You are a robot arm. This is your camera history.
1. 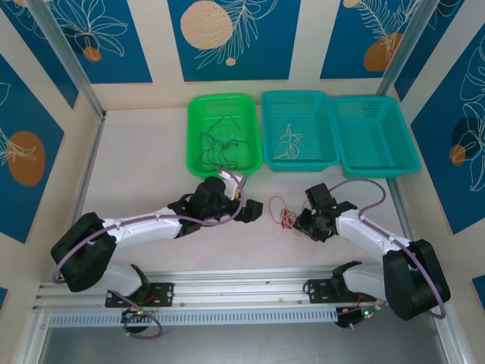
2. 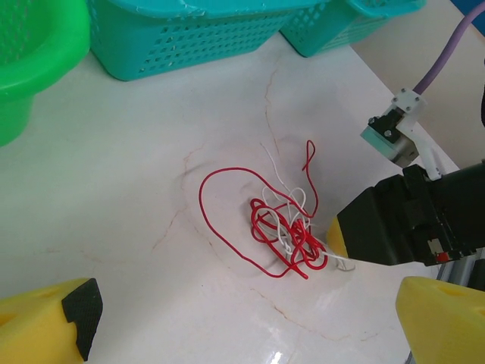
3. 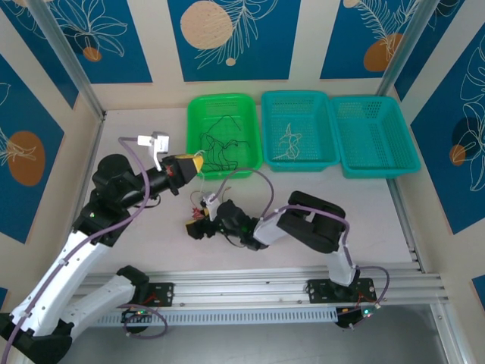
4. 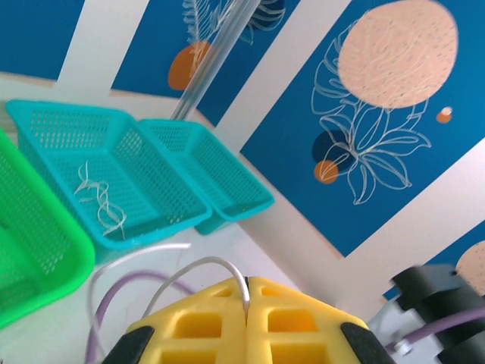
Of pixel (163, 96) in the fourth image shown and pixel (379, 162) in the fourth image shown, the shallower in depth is pixel (379, 162) in the fourth image shown.
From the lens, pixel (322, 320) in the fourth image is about 6.5 centimeters away.
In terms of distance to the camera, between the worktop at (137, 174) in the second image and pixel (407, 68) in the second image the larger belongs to pixel (407, 68) in the second image.
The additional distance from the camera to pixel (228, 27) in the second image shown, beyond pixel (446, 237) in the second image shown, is 7.3 centimeters.
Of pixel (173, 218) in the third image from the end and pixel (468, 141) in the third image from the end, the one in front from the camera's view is pixel (173, 218) in the third image from the end.
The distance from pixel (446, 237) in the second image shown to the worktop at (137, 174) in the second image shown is 21.8 centimeters.
